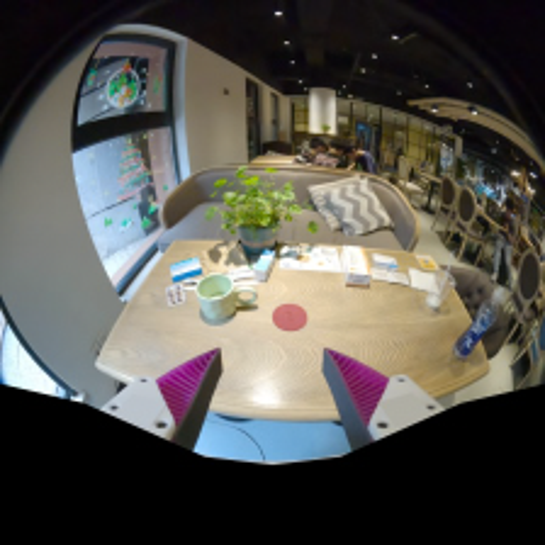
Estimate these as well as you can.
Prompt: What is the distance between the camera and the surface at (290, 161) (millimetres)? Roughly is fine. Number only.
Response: 2438

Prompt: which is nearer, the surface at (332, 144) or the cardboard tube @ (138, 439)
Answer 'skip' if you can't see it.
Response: skip

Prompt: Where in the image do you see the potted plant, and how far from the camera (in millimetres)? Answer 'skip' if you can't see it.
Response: (254, 210), 641 mm

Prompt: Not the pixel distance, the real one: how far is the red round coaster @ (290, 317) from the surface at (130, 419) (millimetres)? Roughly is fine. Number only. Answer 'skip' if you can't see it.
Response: 500

